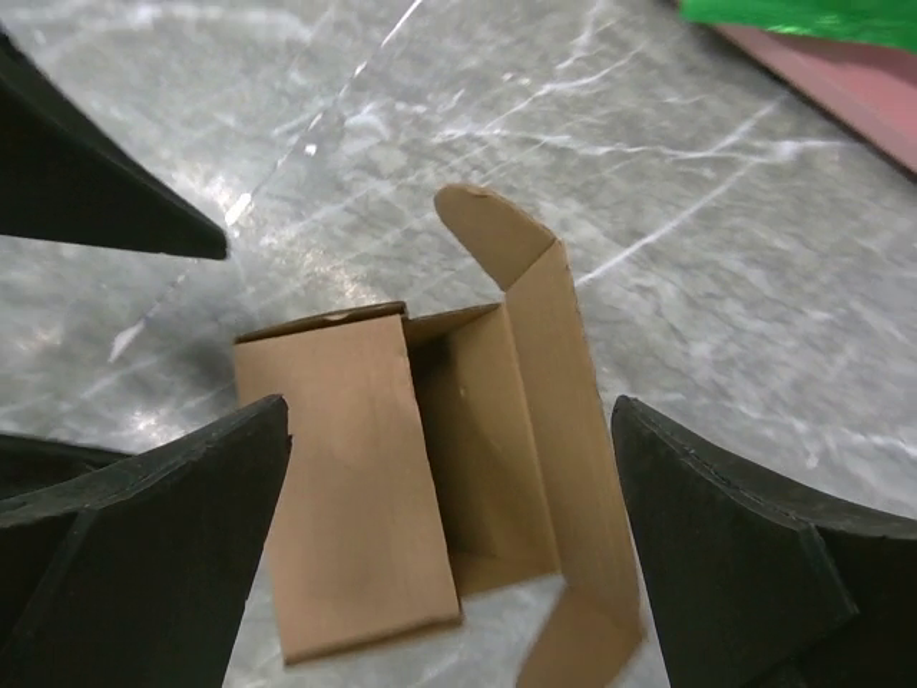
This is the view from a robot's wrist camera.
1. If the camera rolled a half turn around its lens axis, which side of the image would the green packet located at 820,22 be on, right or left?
Left
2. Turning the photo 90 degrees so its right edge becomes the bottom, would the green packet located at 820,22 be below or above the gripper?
Below
